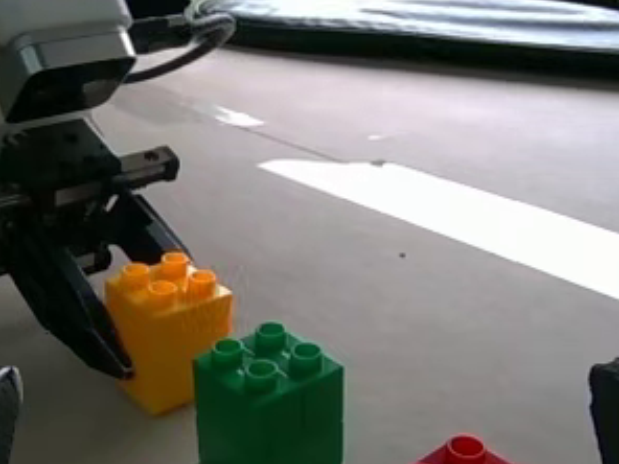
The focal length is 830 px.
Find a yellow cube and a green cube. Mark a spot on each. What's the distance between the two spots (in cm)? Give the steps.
Yellow cube: at (168, 308), depth ≈ 26.4 cm
Green cube: at (264, 387), depth ≈ 22.0 cm
Difference across the image ≈ 3.6 cm
Depth difference = 26.4 - 22.0 = 4.4 cm
Straight-line distance = √(difference across the image² + depth difference²) = √(3.6² + 4.4²) = 5.7 cm
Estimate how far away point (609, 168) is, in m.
0.445
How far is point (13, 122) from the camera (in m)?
0.296
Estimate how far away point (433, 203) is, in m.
0.416
